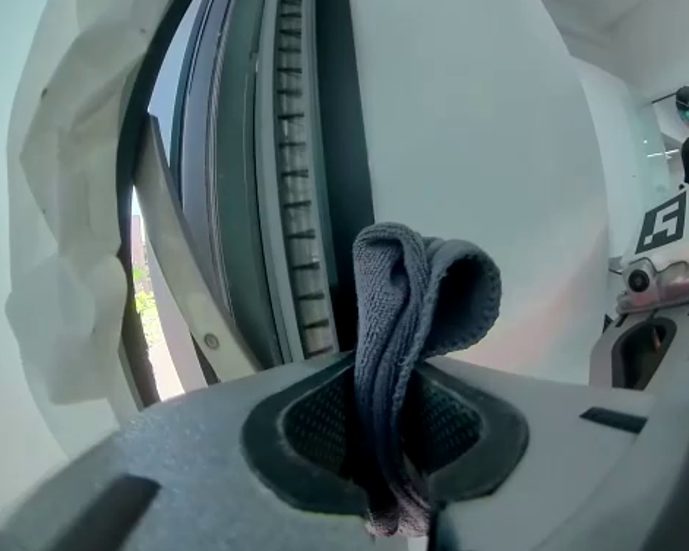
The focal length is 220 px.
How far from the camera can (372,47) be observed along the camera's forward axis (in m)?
0.12

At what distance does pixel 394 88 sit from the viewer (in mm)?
132

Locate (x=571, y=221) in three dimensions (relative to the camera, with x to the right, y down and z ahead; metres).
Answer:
(0.192, -0.041, 0.127)

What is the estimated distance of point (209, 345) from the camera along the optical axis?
131mm

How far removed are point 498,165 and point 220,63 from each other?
23.2 cm

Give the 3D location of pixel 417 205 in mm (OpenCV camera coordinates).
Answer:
(53, -51, 149)

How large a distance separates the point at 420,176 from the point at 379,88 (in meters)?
0.08

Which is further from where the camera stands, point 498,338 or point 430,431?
point 498,338

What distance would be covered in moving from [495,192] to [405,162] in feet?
0.24

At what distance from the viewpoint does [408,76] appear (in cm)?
12.8

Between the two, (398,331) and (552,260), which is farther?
(552,260)

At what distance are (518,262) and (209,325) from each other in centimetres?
22.4

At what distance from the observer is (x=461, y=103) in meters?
0.13

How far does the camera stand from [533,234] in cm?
13.7

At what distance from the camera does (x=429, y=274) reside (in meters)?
0.07

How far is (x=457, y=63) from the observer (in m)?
0.12

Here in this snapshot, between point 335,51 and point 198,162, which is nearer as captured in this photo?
point 335,51

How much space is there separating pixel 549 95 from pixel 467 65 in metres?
0.09

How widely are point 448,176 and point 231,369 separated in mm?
199

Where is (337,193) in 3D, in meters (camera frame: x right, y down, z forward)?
(-0.005, -0.050, 0.129)

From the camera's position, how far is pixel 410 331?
7.5cm
